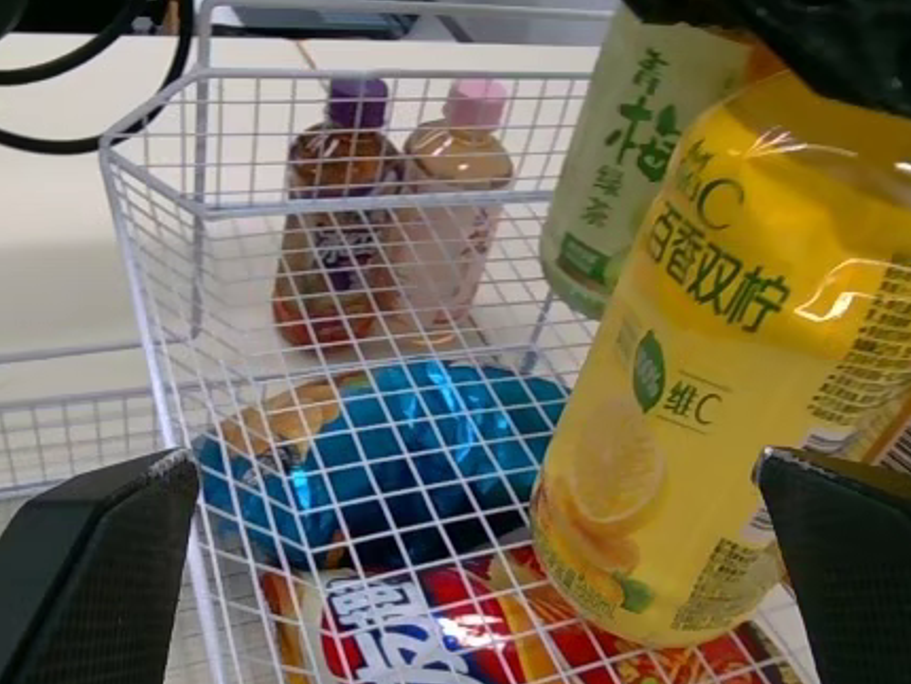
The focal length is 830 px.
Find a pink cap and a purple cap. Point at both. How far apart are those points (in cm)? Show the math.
Pink cap: at (475, 106), depth ≈ 42.5 cm
Purple cap: at (359, 102), depth ≈ 39.7 cm
Offset across the image ≈ 5.9 cm
Depth offset = 42.5 − 39.7 = 2.8 cm
Total distance = √(offset across the image² + depth offset²) = √(5.9² + 2.8²) = 6.5 cm
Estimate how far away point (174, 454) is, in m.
0.097
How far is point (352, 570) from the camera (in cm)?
28.2
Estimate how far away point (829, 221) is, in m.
0.136
